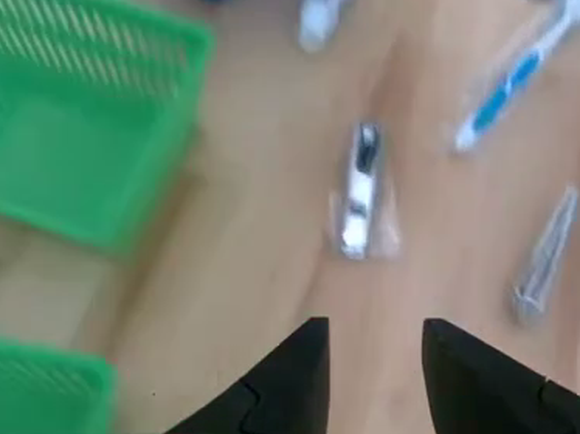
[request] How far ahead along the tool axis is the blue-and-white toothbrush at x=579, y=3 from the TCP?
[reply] 0.265 m ahead.
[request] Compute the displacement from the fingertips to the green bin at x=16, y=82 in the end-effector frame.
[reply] Move the gripper 0.181 m left, 0.052 m up and 0.186 m forward.
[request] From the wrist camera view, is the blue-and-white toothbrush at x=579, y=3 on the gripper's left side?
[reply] no
